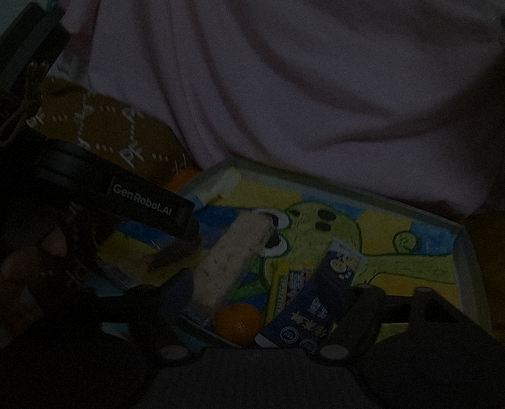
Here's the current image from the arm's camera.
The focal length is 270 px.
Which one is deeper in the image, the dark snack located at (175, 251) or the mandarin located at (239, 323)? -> dark snack
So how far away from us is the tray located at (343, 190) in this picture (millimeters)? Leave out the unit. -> 343
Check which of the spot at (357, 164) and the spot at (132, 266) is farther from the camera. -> spot at (357, 164)
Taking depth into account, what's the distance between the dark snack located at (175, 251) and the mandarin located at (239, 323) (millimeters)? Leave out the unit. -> 99
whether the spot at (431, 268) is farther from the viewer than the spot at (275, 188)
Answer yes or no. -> no
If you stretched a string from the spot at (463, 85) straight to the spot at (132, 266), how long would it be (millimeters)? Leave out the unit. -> 475
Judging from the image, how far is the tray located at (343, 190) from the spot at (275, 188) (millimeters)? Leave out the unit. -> 95
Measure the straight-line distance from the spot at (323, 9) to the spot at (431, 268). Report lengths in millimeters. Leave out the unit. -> 384
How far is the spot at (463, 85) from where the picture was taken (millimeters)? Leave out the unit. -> 284
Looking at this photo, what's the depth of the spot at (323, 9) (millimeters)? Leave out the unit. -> 323
